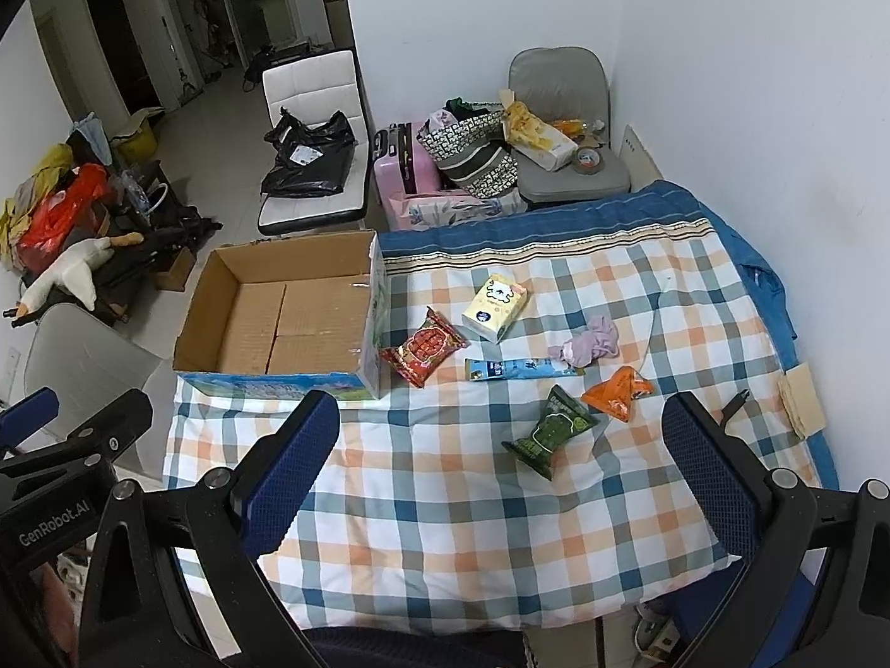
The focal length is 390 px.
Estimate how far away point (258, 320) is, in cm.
62.2
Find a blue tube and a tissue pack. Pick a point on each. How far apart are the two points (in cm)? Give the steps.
Blue tube: at (520, 369), depth ≈ 56.7 cm
Tissue pack: at (497, 307), depth ≈ 61.0 cm
Gap across the image ≈ 9.7 cm
Depth gap = 61.0 - 56.7 = 4.3 cm
Total distance = √(gap across the image² + depth gap²) = √(9.7² + 4.3²) = 10.6 cm
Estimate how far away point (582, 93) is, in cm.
139.0
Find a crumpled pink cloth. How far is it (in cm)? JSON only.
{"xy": [588, 343], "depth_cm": 56.7}
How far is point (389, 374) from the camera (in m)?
0.57
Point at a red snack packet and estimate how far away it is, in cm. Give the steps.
Position in the image: (423, 357)
Edge pixels: (398, 373), (450, 323)
Span in the image = √((450 - 398)² + (373 - 323)²) = 72 px
Actual span ≈ 11.3 cm
Distance = focal length · actual span / span in the image = 390 · 11.3 / 72 = 61.2 cm
